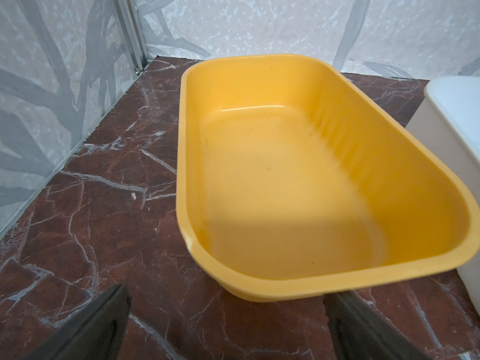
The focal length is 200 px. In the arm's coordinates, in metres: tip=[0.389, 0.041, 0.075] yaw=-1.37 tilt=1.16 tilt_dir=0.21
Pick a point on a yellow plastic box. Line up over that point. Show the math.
Yellow plastic box: pixel (319, 204)
Spot straight below the gripper: (226, 315)
Offset right in the image ≈ 0.090 m
Offset up in the image ≈ 0.085 m
Image right, in the arm's axes = (cos(yaw), sin(yaw)) = (cos(-1.37), sin(-1.37)) = (0.199, -0.980)
Image up, in the arm's axes = (-sin(yaw), cos(yaw)) = (0.980, 0.199)
Move = offset right · image right + offset up · image up = 0.090 · (0.199, -0.980) + 0.085 · (0.980, 0.199) = (0.101, -0.071) m
Goal = tip + move = (0.389, 0.041) + (0.101, -0.071) = (0.490, -0.030) m
Distance to move = √(0.101² + (-0.071)²) = 0.123 m
Lined up already (within 0.02 m)? 0.123 ≥ 0.02, so no
